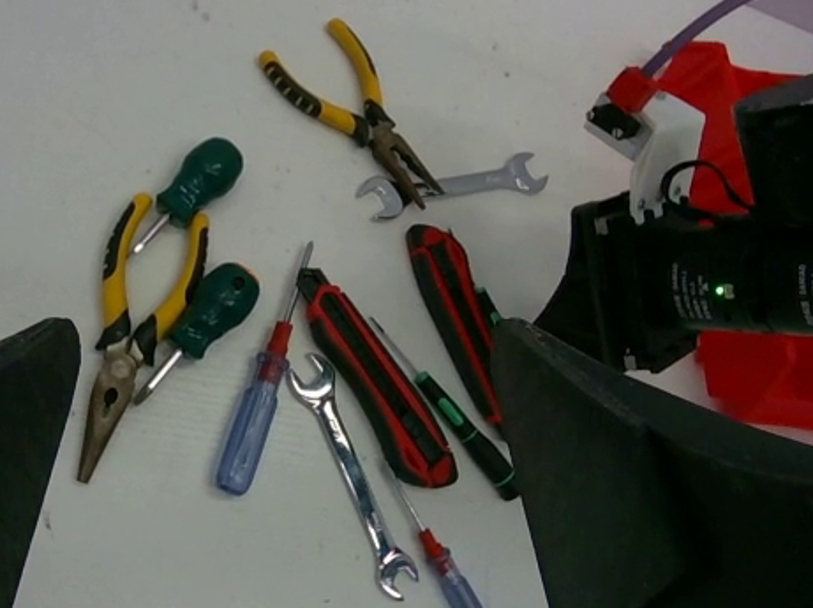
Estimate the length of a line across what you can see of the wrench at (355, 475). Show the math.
Real span ≈ 12.0 cm
Endpoints: (313, 380), (399, 571)
Span in the image = √((399 − 313)² + (571 − 380)²) = 209 px
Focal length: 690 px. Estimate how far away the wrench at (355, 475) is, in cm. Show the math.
Depth = focal length × real span / span in the image = 690 × 12.0 / 209 = 39.6 cm
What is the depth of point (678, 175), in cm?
37.0
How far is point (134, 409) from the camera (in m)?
0.376
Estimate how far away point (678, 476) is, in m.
0.075
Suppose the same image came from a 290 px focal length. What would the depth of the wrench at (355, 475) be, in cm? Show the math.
Depth = focal length × real span / span in the image = 290 × 12.0 / 209 = 16.7 cm
